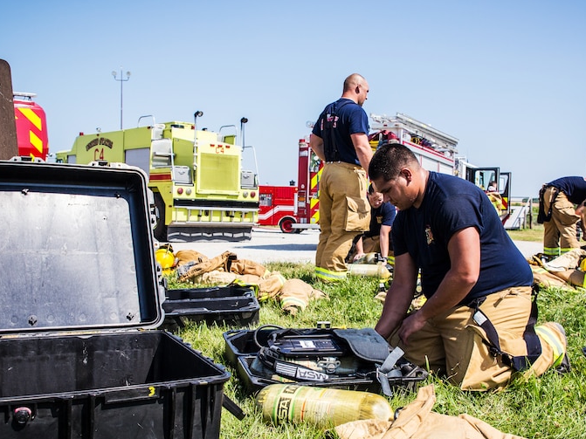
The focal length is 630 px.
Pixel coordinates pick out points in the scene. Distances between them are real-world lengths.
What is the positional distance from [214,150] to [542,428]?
13125 millimetres

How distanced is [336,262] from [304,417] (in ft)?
13.2

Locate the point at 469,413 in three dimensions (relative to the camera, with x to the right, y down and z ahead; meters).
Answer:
(0.90, 0.99, 3.12)

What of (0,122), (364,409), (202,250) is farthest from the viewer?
(202,250)

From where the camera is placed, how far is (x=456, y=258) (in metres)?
3.45

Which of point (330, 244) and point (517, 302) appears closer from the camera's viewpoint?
point (517, 302)

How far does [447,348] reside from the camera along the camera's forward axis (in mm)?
3738

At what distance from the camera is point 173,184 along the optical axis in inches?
560

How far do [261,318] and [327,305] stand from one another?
2.39ft

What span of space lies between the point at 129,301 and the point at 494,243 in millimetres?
2148

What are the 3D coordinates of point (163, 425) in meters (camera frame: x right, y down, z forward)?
(-0.44, 0.71, 2.14)

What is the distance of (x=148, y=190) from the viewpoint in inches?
121

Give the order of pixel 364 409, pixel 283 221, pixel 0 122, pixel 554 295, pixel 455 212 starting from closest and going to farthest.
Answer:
pixel 364 409 → pixel 455 212 → pixel 0 122 → pixel 554 295 → pixel 283 221

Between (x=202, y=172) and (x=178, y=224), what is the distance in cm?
165

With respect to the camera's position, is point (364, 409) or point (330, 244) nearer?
point (364, 409)

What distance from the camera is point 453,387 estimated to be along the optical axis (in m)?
3.47

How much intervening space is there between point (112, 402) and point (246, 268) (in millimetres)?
5158

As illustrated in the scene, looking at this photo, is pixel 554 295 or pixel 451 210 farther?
pixel 554 295

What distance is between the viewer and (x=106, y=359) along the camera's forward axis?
2.82m

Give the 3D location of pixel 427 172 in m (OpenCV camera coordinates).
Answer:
(0.82, -0.29, 3.81)

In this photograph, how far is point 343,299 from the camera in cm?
602

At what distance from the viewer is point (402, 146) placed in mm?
3656

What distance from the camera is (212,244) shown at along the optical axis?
14169 millimetres
